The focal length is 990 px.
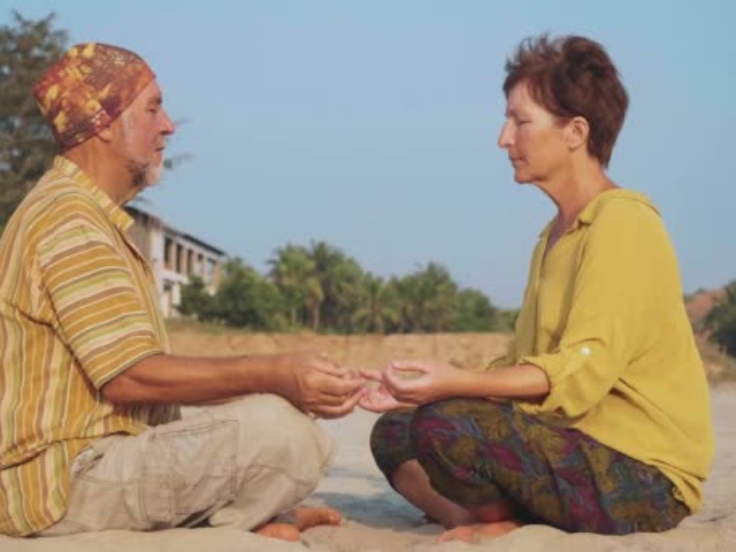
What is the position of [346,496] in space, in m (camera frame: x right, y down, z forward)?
(-0.11, 1.12, 5.03)

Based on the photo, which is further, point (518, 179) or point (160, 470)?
point (518, 179)

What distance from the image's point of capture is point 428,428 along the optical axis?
122 inches

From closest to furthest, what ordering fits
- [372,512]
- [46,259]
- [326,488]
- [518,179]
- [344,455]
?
1. [46,259]
2. [518,179]
3. [372,512]
4. [326,488]
5. [344,455]

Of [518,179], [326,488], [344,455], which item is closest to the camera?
[518,179]

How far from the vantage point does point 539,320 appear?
3331 mm

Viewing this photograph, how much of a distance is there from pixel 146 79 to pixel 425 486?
5.90 feet

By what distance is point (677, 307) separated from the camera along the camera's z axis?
3159 mm

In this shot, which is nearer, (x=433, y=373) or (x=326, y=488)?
(x=433, y=373)

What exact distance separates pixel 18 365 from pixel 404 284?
50179mm

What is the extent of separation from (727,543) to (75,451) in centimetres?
208

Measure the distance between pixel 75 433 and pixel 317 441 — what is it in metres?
0.73

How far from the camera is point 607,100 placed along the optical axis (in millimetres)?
3276

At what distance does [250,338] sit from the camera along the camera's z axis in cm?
2502

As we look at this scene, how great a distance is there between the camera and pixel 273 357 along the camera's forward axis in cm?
289

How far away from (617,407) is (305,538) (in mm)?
1179

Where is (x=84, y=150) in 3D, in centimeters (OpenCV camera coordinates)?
(-92, -41, 319)

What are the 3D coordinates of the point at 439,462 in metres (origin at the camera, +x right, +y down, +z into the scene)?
(0.23, 0.59, 3.13)

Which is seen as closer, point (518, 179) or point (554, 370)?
point (554, 370)

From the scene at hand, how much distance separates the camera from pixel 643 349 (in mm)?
3105

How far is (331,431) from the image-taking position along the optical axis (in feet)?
32.0

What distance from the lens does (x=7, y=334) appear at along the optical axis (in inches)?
115

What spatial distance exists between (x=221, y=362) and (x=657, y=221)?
4.77ft
